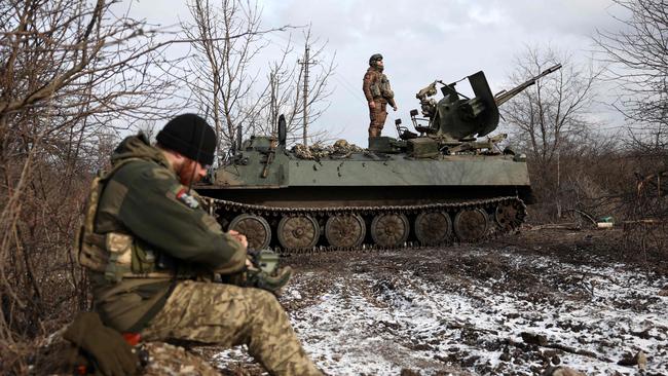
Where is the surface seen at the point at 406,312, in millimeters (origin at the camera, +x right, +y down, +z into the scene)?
(789, 1360, 5789)

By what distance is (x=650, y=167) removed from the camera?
8.41 m

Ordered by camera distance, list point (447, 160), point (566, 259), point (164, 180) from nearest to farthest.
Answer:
point (164, 180), point (566, 259), point (447, 160)

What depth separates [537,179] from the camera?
2441 cm

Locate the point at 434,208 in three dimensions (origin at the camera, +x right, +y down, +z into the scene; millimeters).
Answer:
(2126, 425, 11281)

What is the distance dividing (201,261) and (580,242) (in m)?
9.41

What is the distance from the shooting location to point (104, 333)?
2.45 m

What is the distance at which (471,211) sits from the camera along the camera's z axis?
1154cm

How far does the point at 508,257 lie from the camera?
8.93 m

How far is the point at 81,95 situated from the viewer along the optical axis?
356cm

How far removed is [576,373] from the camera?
3.59 m

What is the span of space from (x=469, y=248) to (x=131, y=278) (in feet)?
29.2

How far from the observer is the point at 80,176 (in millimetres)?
4473

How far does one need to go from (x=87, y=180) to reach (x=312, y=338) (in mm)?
2404

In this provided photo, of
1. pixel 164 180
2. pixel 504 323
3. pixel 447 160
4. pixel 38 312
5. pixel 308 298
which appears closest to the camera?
pixel 164 180

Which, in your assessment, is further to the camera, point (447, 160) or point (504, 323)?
point (447, 160)

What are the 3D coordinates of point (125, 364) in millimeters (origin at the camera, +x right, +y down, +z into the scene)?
(-955, 809, 2439)

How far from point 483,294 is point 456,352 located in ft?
7.28

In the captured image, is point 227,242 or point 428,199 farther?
point 428,199

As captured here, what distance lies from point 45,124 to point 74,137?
787mm

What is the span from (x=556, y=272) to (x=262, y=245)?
529cm

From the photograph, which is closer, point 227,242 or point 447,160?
point 227,242

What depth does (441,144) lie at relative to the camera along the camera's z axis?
12.0m
